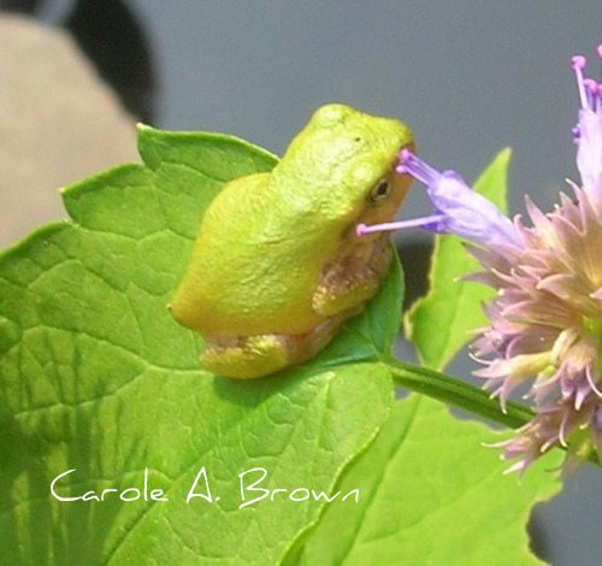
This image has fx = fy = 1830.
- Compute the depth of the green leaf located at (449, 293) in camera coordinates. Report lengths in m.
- Estimated at 0.139 m.
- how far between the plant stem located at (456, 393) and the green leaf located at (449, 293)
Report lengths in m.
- Approximately 0.031 m.
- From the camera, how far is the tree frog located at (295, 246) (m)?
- 0.115 m, roughly.
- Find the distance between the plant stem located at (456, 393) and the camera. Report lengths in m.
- Approximately 0.109 m.
